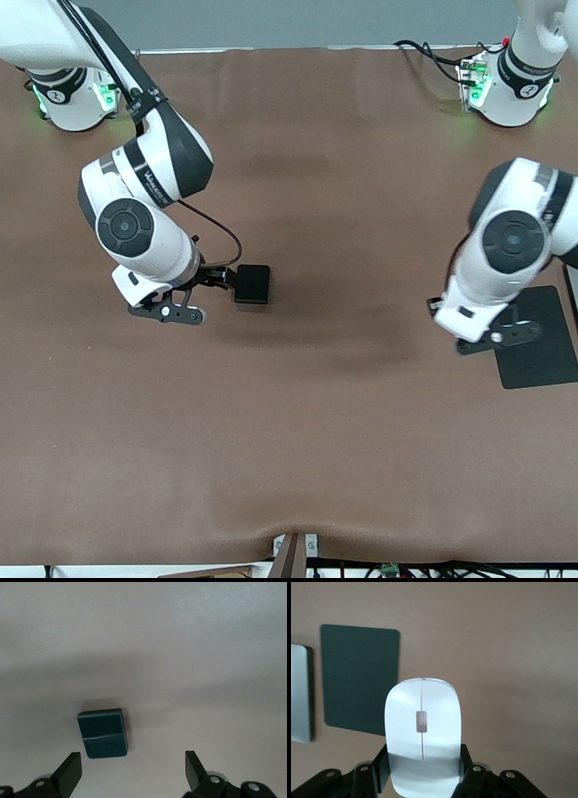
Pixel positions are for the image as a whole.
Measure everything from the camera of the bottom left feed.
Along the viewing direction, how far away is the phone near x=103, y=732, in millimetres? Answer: around 281 mm
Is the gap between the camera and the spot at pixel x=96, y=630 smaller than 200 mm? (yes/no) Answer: no
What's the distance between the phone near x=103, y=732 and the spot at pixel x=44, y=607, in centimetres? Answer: around 20.2 cm
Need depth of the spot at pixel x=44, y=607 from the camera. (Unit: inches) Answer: around 9.8 in
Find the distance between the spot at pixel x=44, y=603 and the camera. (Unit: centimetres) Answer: around 24.6 cm
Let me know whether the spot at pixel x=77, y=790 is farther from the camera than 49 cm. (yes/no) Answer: no
